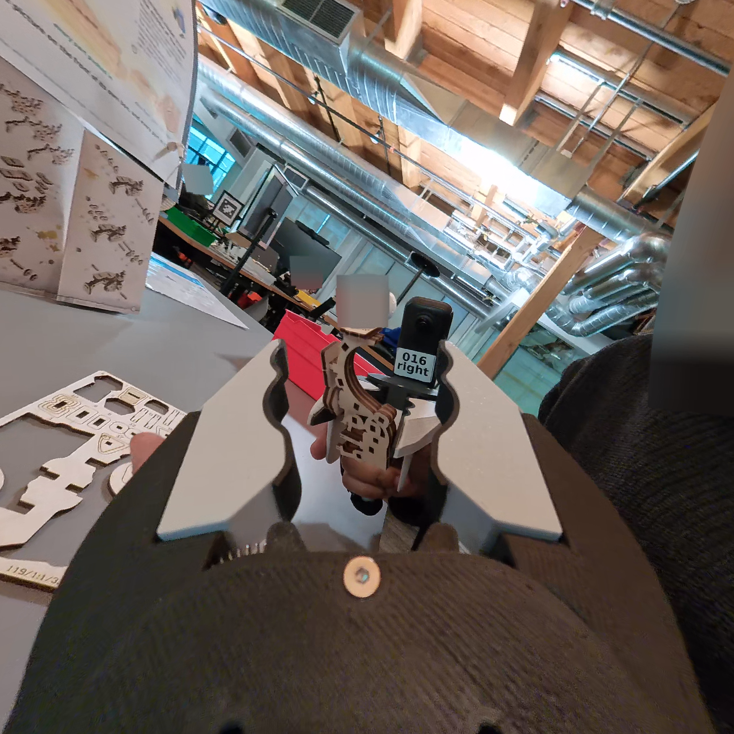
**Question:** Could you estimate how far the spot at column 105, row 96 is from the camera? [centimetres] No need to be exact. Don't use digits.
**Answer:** thirty-one centimetres

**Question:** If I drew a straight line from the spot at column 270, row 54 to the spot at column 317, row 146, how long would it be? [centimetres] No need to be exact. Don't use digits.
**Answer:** one hundred fifteen centimetres

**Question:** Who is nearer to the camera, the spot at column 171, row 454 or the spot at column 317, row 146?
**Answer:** the spot at column 171, row 454

